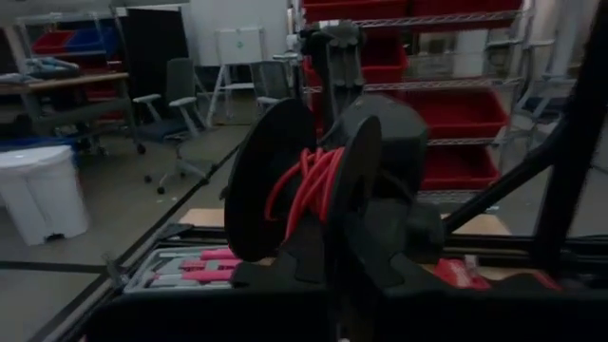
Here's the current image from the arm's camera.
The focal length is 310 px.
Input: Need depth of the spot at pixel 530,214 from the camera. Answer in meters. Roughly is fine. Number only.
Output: 2.00
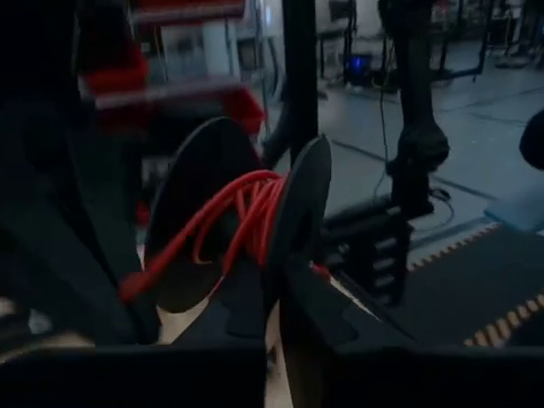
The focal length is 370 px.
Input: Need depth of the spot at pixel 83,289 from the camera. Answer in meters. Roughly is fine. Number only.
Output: 0.10
